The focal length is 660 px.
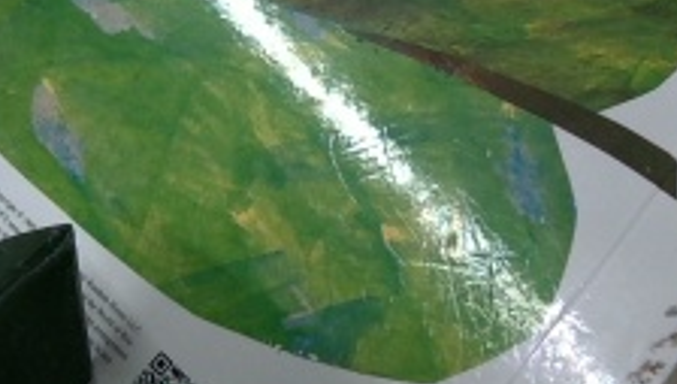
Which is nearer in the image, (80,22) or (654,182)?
(654,182)

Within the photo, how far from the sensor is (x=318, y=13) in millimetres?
101

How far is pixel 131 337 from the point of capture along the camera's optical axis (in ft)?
0.287

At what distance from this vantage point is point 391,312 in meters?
0.083

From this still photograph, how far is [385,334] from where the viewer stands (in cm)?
8.2

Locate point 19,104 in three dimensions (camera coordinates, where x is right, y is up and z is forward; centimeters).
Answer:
(-5.0, 1.4, 10.4)

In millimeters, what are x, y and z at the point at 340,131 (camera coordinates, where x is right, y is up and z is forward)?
(0, 9, 93)

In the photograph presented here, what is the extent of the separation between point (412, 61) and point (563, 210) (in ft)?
0.099

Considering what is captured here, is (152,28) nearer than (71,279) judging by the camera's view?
No

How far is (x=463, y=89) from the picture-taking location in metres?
0.093

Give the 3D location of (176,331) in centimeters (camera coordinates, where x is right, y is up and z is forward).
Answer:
(-2.1, -1.8, 8.7)

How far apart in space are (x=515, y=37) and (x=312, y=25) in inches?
1.18

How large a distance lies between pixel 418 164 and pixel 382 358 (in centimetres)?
2.6

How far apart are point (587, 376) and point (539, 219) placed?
2.0cm

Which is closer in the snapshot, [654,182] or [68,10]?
[654,182]

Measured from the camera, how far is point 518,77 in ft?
0.304

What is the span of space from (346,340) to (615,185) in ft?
0.132

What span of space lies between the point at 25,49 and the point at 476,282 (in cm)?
8.0

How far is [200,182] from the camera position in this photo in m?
0.093

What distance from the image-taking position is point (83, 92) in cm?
10.2

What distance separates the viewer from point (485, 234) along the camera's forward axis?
0.279 feet
